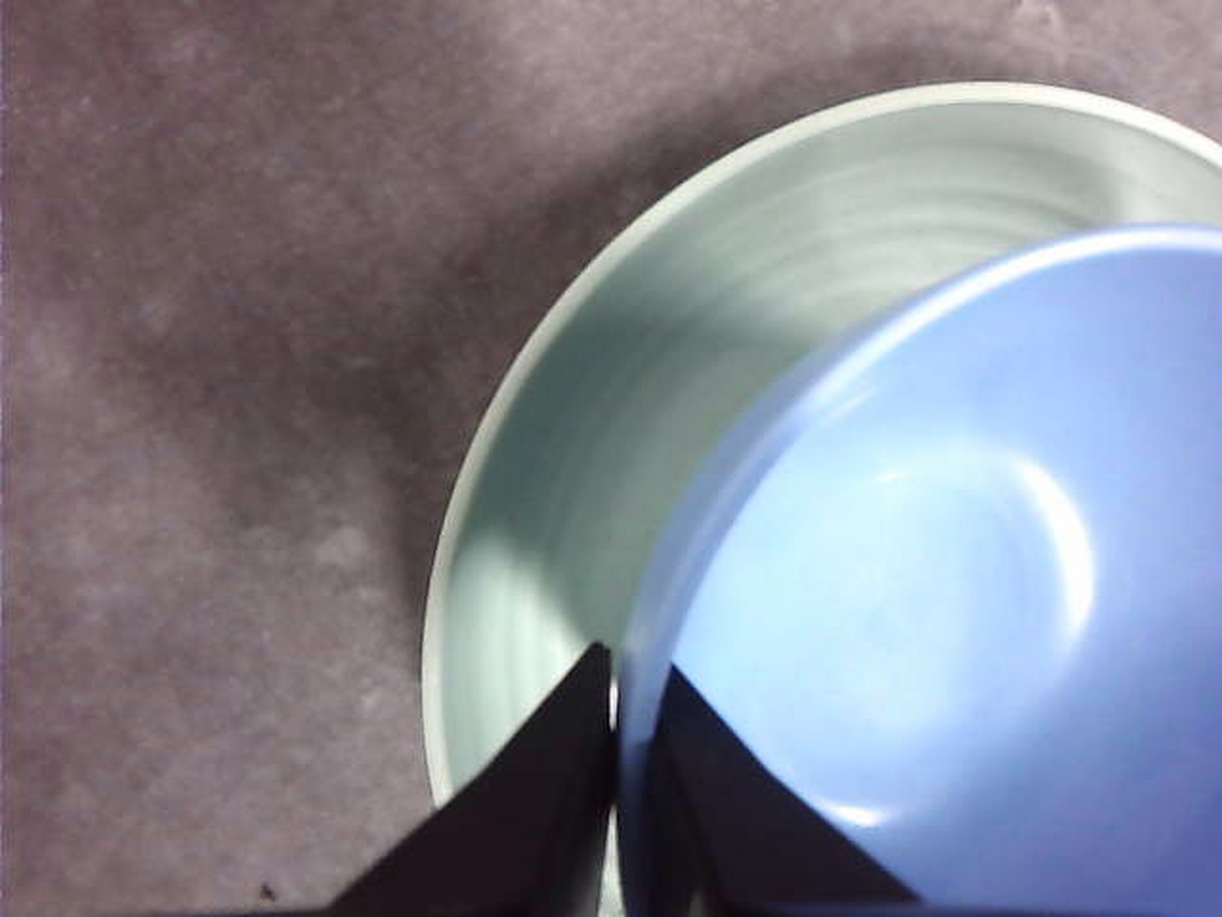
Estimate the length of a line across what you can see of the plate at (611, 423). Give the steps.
Physical size: about 14.6 cm
Edge pixels: (428, 592), (1093, 97)
Size in pixels = sqrt((1093 - 428)^2 + (592 - 97)^2) = 829 px
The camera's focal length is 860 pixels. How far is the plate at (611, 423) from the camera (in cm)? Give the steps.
Depth = focal length * physical size / size in pixels = 860 * 14.6 / 829 = 15.1 cm
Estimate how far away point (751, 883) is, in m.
0.07
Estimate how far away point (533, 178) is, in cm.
16.2
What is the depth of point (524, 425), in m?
0.15
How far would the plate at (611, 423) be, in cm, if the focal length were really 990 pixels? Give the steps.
Depth = focal length * physical size / size in pixels = 990 * 14.6 / 829 = 17.4 cm
